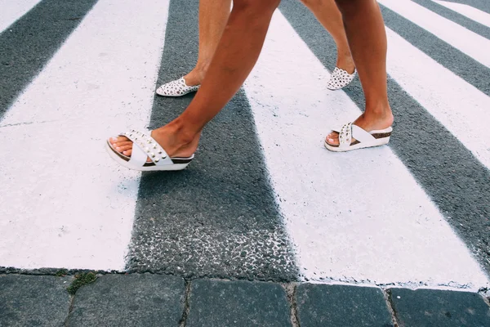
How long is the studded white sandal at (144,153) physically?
close to 0.24 meters

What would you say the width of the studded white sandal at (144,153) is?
Close to 0.10 meters.

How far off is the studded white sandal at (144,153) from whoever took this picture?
Close to 1.78 meters.

